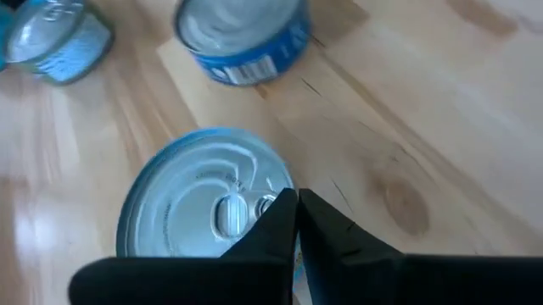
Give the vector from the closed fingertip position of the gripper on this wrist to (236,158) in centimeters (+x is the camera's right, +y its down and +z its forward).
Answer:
(-2.7, -1.8, 1.7)

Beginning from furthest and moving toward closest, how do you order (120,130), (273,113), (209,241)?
(120,130) > (273,113) > (209,241)

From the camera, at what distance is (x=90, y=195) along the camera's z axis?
0.18 m

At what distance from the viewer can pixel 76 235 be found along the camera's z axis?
172mm

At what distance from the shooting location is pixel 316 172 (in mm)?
144

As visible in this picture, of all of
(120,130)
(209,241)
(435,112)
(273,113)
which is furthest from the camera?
(120,130)

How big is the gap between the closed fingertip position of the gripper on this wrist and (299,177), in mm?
37

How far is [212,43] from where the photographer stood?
0.16 metres

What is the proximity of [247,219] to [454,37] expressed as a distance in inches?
5.92

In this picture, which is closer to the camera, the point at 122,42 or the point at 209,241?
the point at 209,241

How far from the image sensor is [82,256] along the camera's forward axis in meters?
0.17

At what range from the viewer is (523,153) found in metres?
0.12

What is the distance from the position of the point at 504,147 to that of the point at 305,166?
92 mm

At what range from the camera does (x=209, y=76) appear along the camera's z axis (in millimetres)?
190

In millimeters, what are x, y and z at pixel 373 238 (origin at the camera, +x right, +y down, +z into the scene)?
(25, 20, 67)

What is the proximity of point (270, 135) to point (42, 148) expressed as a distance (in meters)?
0.19

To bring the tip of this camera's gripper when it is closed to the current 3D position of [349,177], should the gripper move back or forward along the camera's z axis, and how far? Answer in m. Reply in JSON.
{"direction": "forward", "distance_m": 0.029}

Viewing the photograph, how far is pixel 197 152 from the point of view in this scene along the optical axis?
0.13 meters

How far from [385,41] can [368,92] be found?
0.04 metres

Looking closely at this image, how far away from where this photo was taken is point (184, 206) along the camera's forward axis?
12.5cm

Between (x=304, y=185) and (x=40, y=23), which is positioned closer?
(x=304, y=185)

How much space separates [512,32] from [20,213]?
0.33 m

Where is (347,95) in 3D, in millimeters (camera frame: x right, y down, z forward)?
(42, -34, 157)

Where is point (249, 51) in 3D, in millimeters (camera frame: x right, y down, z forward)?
(-13, -58, 153)

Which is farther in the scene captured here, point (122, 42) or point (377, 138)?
point (122, 42)

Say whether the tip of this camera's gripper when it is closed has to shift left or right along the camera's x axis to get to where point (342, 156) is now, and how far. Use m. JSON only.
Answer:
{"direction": "right", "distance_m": 0.026}

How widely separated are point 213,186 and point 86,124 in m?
0.15
